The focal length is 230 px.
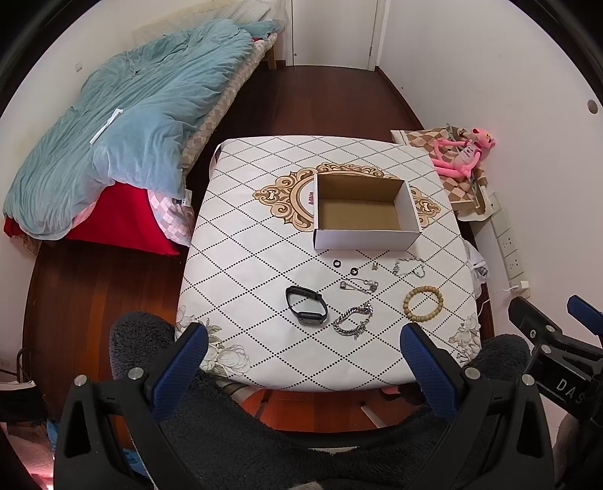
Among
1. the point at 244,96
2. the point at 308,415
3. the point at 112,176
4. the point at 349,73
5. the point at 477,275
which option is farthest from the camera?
the point at 349,73

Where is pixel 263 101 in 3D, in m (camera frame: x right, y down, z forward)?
(-0.302, -1.149, 1.419)

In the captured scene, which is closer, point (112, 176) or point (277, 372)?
point (277, 372)

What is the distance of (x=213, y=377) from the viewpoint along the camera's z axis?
316 mm

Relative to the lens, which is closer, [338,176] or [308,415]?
[338,176]

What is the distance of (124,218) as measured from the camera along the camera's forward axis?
545mm

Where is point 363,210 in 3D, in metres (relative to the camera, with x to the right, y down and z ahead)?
(0.119, -0.092, 0.447)

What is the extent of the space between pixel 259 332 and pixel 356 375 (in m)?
0.169

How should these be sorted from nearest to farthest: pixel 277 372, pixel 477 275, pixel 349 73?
pixel 277 372, pixel 477 275, pixel 349 73

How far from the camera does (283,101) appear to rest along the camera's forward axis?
1410mm

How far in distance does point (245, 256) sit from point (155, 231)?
15.04 inches

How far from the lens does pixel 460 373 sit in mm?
64

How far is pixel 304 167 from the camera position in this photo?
50.0 centimetres

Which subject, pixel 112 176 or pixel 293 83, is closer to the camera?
pixel 112 176

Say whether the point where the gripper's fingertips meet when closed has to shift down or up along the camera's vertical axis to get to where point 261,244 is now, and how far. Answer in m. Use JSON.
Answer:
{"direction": "up", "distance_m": 0.057}

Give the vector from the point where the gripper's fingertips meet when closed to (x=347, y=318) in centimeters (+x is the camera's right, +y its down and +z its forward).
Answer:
(7.0, 6.5, 22.9)

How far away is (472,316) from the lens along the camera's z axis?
350mm

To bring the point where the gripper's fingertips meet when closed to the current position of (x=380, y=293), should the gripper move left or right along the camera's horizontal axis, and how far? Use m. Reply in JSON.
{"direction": "right", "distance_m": 0.131}

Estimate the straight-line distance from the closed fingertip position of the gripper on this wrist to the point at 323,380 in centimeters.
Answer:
24.6

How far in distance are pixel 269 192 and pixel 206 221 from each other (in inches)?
5.68

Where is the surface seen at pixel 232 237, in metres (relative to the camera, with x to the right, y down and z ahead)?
(-0.134, -0.035, 0.421)

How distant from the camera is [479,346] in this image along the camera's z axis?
0.326 m

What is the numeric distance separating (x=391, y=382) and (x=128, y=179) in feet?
2.230

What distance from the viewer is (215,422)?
24.0cm

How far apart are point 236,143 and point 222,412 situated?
59.7 cm

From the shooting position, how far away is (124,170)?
383 mm

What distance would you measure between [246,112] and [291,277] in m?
1.464
